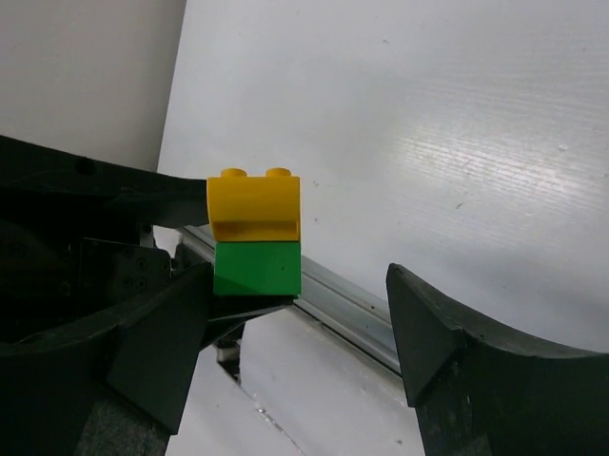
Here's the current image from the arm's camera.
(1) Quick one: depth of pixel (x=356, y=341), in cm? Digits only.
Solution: 39.0
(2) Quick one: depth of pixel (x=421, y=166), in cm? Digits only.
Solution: 33.6
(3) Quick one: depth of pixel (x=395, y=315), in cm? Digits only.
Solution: 13.9
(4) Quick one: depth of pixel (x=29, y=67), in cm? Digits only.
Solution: 56.1
